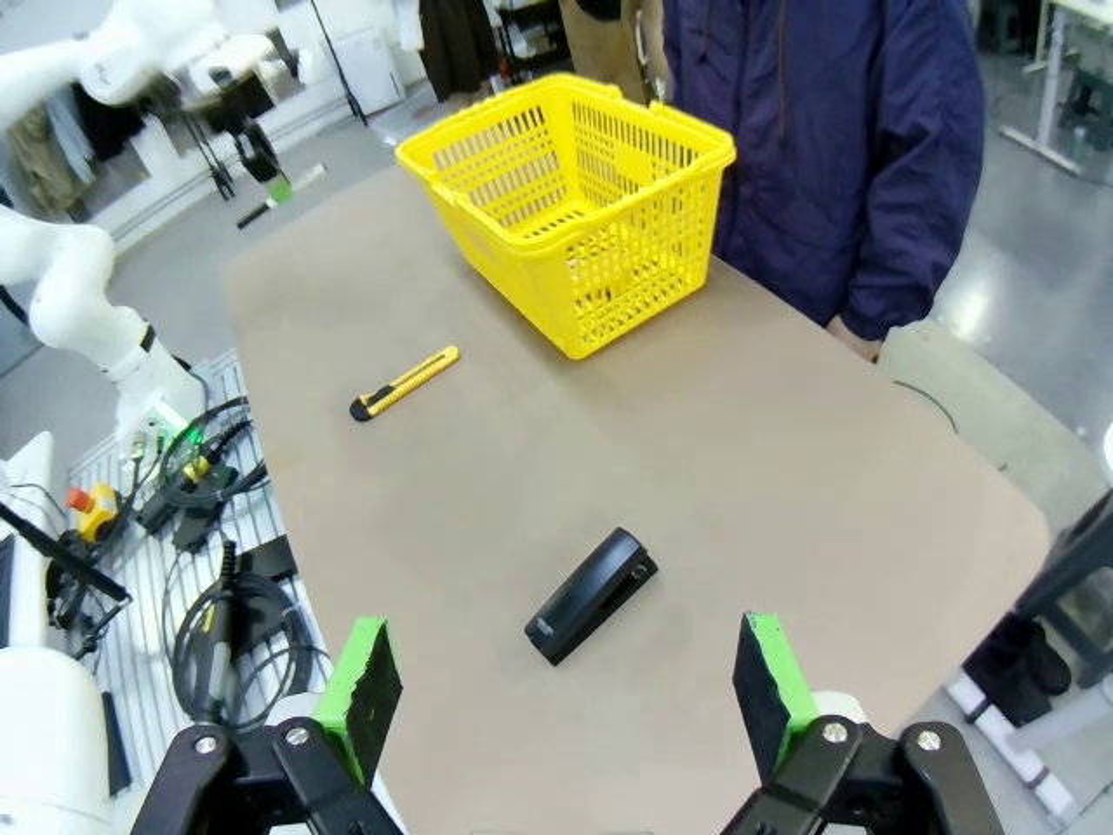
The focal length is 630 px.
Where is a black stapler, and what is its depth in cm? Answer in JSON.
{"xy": [619, 566], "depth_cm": 47.4}
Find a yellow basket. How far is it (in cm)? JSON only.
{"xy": [574, 192], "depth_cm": 85.5}
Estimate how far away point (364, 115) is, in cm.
366.3
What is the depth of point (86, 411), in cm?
256.6
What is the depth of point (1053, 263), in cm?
180.5
